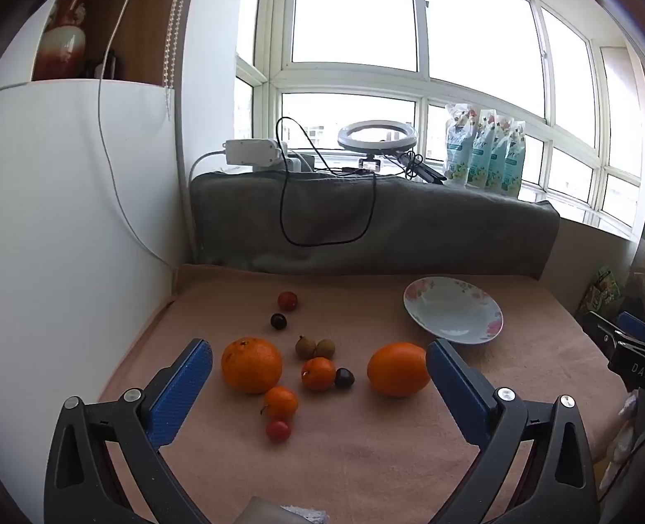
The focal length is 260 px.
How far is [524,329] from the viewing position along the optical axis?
0.343 m

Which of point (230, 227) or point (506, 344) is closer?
point (506, 344)

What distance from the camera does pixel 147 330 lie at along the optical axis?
0.323 meters

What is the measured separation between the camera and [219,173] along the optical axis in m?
0.437

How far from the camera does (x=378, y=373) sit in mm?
254

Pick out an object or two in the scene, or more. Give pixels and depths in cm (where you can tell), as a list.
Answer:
- ring light [377, 136]
- power strip [252, 152]: 42.1 cm
- grey towel-covered ledge [374, 223]: 43.3 cm
- floral plate [453, 309]: 40.1 cm
- white wall [76, 239]
- large orange [251, 365]: 25.1 cm

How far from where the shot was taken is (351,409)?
250mm

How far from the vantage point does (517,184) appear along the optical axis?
547 millimetres

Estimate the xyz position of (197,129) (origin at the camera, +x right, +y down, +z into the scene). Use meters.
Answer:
(-0.259, -0.279, 0.433)

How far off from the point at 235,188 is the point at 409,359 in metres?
0.387

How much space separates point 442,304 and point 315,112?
104.2cm

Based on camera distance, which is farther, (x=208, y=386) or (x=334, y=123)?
(x=334, y=123)

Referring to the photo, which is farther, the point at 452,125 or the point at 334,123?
the point at 334,123

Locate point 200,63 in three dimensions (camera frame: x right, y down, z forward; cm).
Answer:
(-25.4, -41.8, 36.7)

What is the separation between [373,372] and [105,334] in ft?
1.127

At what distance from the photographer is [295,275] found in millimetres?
481

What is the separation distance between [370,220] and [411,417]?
31.7 cm

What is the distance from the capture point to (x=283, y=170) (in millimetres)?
426
